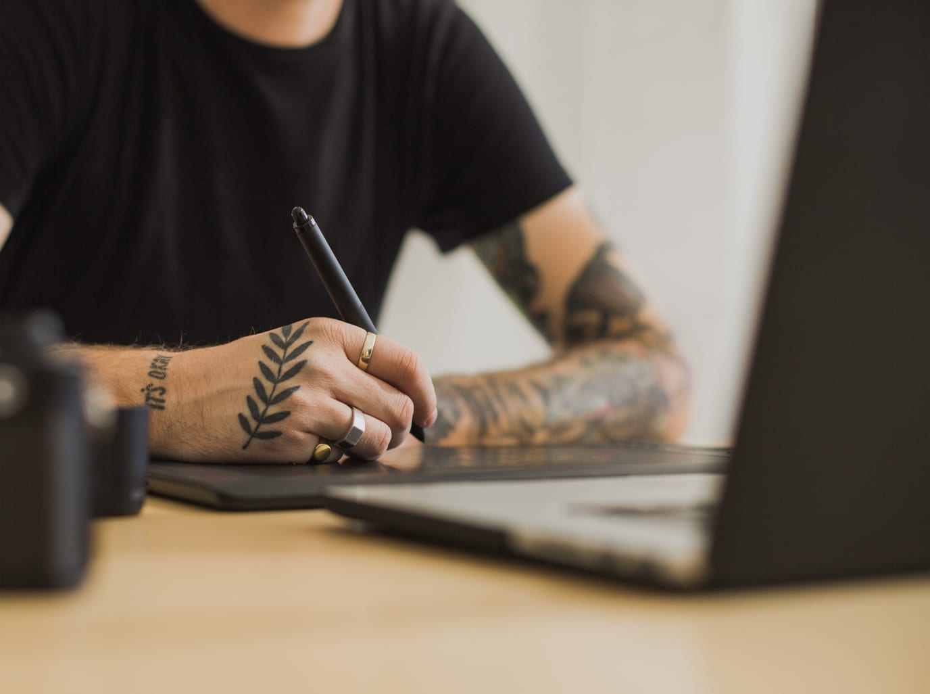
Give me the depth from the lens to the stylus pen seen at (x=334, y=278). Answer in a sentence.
From the lens, the stylus pen seen at (x=334, y=278) is about 0.798 m away.
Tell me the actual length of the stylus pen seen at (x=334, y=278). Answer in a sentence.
The physical length of the stylus pen seen at (x=334, y=278) comes to roughly 0.145 m.
